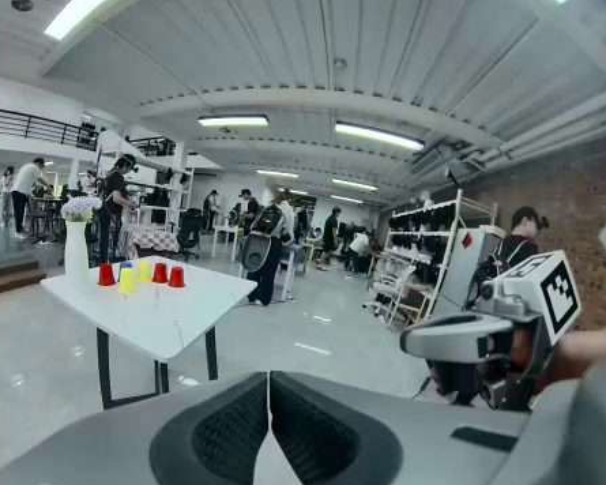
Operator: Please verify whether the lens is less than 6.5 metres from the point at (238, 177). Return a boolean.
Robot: true
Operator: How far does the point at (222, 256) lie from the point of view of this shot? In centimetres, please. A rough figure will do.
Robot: 450
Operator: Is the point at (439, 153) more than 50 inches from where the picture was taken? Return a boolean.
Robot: true
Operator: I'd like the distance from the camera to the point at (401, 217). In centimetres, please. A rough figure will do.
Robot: 454
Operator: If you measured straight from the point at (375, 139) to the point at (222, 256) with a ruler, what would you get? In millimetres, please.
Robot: 3944
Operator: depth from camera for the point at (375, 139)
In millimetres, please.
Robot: 3627
